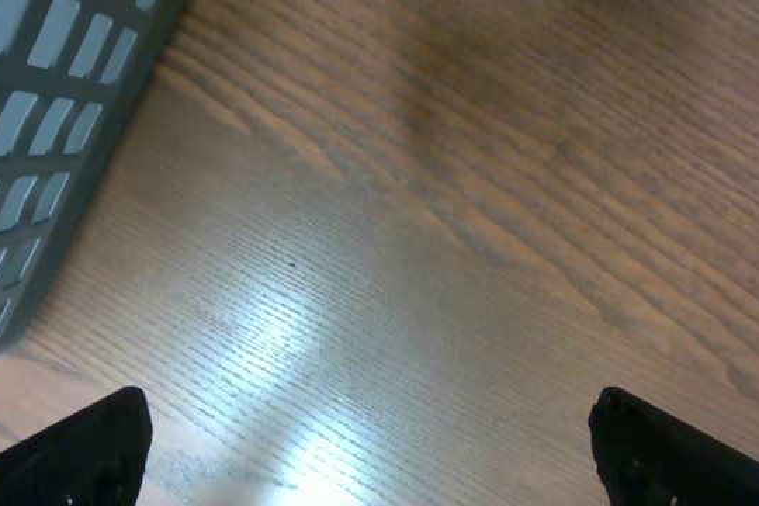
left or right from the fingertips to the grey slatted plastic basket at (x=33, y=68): left
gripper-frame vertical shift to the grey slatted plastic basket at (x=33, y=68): up: 6.1 centimetres
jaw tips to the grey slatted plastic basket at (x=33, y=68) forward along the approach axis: 9.5 centimetres
